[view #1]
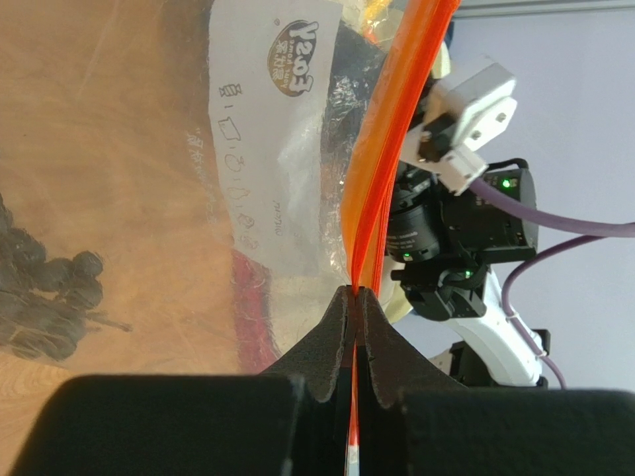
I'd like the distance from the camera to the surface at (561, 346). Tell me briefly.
About 88.5 centimetres from the camera.
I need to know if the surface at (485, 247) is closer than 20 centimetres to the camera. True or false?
False
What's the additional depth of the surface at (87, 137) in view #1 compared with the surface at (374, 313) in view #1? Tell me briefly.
Roughly 22.5 centimetres farther from the camera.
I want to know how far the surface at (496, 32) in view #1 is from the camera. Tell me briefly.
Roughly 87.2 centimetres from the viewpoint.
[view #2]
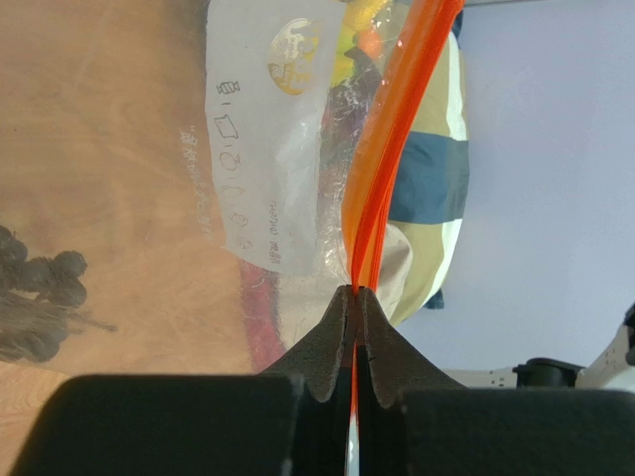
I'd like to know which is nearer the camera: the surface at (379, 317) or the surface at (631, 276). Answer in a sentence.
The surface at (379, 317) is in front.
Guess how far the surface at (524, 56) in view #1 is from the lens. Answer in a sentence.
The camera is 85.1 centimetres from the surface at (524, 56) in view #1.
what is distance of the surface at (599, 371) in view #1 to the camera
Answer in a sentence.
I'd say 85.7 centimetres.
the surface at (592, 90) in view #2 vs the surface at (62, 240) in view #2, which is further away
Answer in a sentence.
I'd go with the surface at (592, 90) in view #2.
